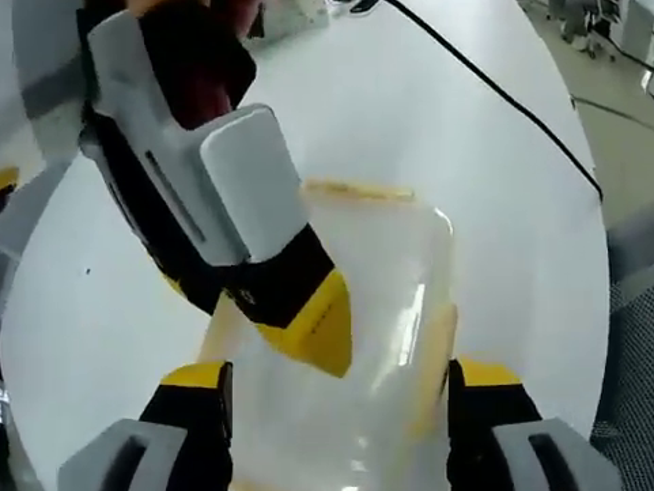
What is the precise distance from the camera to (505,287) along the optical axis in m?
0.175

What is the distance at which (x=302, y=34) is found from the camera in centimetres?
47.9

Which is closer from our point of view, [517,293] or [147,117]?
[147,117]

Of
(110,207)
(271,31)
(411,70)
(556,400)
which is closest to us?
(556,400)

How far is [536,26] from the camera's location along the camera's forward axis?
5.016 feet

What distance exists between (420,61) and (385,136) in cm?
16.8

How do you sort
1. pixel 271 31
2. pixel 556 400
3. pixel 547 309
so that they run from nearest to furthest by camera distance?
pixel 556 400
pixel 547 309
pixel 271 31

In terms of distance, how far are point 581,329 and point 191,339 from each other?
316 millimetres

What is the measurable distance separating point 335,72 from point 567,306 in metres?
0.396

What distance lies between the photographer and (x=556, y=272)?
0.541 ft

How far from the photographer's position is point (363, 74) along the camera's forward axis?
1.110 feet

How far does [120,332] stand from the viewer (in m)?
0.258

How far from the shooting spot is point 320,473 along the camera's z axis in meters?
0.150

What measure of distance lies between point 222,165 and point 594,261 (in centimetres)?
25.6

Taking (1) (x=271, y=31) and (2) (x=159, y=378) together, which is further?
(1) (x=271, y=31)

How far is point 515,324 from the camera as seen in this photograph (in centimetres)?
16.2

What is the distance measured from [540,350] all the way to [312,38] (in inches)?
23.25

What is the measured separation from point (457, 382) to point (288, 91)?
398 mm

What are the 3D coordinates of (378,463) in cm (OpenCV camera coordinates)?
(2.9, 14.3, 14.6)

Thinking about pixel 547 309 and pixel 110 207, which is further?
pixel 110 207

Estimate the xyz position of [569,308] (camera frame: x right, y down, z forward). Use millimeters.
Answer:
(173, 49, 150)

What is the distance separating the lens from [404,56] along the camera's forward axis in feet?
1.115

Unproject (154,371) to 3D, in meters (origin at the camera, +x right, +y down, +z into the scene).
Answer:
(-0.170, 0.124, 0.224)
